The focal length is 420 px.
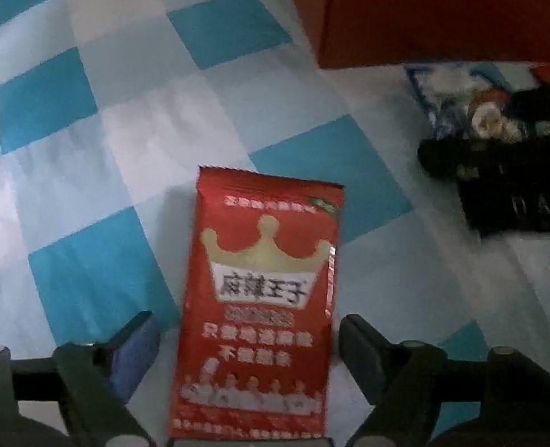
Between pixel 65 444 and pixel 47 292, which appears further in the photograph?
pixel 47 292

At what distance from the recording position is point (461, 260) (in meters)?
0.173

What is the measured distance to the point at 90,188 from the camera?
174 millimetres

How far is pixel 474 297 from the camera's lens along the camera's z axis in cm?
16.7

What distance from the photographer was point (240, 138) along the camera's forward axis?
18.7cm

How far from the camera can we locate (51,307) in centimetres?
15.4

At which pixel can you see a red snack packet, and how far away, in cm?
(261, 306), 14.5 cm

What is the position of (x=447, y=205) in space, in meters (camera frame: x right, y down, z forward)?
(0.079, -0.008, 0.181)

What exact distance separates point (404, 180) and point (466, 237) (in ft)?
0.127

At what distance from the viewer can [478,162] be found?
15.0 cm

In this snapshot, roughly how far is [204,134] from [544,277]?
0.176m

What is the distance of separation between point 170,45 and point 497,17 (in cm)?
17.6

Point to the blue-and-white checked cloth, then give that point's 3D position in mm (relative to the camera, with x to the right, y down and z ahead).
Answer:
(49, 114), at (-113, -55, 186)

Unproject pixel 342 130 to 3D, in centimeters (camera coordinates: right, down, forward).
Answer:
(3.2, -4.3, 19.2)

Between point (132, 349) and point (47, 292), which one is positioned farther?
point (47, 292)

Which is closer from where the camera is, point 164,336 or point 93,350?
point 93,350

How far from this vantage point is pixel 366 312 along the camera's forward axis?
16.3 centimetres

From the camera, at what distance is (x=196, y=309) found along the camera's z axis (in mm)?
144

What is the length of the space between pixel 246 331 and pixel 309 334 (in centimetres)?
2.2
